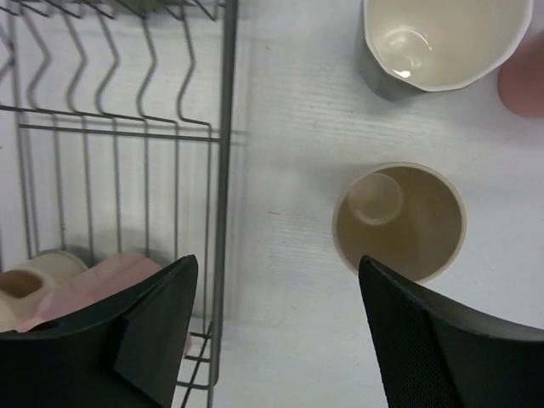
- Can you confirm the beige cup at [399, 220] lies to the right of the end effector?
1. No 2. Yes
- 2
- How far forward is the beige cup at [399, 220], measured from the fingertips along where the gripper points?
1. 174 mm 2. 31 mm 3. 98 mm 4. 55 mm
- 3
